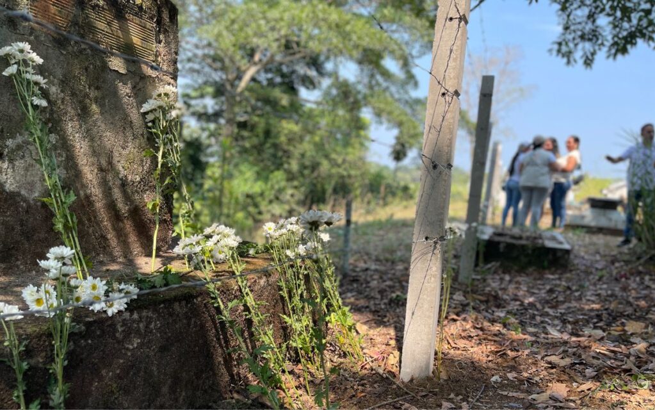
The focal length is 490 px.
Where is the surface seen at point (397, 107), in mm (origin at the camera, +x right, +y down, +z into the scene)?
(1890, -2601, 13014)

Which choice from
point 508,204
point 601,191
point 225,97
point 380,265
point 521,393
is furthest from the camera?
point 601,191

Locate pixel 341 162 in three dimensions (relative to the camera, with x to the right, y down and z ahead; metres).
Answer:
(0.38, -1.15, 13.10)

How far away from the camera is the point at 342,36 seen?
10.3m

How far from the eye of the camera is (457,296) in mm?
4499

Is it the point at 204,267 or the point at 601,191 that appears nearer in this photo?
the point at 204,267

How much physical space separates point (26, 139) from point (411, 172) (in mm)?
18824

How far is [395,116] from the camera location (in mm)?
12749

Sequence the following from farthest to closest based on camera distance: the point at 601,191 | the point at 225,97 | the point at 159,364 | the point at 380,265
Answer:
the point at 601,191, the point at 225,97, the point at 380,265, the point at 159,364

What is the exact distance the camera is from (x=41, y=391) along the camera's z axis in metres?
1.80

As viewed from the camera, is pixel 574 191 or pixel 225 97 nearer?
pixel 225 97

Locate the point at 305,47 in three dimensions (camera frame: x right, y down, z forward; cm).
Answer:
(-53, -374, 1149)

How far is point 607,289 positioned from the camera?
194 inches

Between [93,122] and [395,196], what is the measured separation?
13.7 metres

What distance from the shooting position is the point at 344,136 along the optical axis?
13.2m

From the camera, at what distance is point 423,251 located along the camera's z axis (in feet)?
8.69

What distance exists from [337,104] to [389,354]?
10.4 m

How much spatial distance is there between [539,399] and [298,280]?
143 centimetres

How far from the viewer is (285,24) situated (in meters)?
9.99

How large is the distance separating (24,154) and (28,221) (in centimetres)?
33

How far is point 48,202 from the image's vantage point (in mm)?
2186

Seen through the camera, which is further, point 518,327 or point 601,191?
point 601,191

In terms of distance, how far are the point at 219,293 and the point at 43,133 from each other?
108 cm
